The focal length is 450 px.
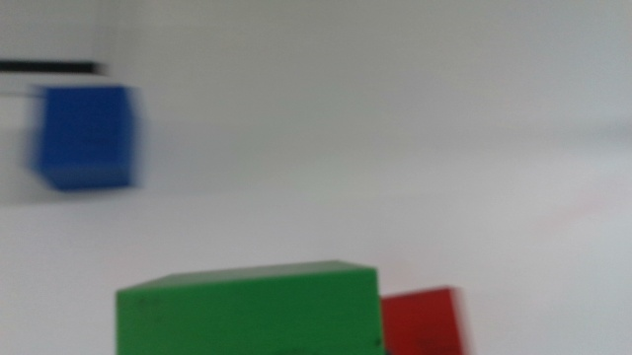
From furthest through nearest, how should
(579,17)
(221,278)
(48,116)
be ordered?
(579,17)
(48,116)
(221,278)

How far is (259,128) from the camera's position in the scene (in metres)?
0.312

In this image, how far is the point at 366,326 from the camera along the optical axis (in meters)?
0.081

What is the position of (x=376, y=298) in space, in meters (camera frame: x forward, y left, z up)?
(0.084, -0.012, -0.023)

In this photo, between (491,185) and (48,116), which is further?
(491,185)

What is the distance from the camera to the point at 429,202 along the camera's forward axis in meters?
0.312

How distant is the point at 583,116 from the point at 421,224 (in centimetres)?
15.0

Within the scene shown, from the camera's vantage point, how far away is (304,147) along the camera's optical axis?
1.023 ft

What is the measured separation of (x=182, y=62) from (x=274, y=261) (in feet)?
0.502

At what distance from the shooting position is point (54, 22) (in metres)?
0.310

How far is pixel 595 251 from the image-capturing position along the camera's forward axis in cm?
31.6

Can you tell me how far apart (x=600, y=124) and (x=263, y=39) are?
0.846 ft

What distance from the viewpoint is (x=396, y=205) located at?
12.18 inches

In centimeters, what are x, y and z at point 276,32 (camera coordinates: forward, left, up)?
(32.9, 2.9, 10.7)

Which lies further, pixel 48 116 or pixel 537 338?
pixel 537 338

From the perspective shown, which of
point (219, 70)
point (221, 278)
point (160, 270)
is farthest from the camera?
point (219, 70)

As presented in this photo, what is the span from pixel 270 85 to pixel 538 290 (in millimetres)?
234

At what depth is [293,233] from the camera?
0.981ft

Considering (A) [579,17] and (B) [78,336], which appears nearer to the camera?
(B) [78,336]

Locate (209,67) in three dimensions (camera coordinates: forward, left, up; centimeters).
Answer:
(31.7, 7.4, 7.8)

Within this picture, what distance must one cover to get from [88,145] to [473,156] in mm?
251

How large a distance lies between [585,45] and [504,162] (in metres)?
0.118

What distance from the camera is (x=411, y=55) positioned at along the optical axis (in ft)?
1.098
